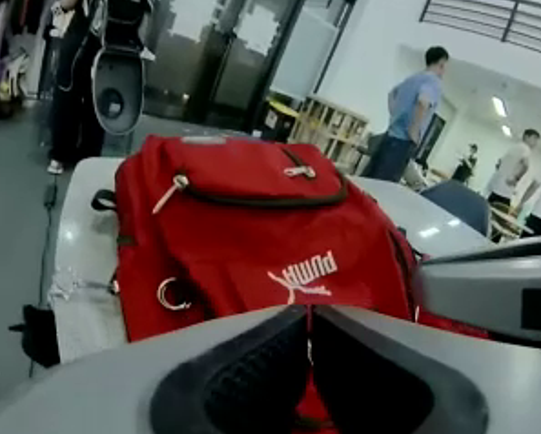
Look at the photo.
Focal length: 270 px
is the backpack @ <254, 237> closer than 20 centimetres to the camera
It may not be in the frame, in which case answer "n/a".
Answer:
no
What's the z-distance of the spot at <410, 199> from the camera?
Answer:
roughly 92.4 centimetres
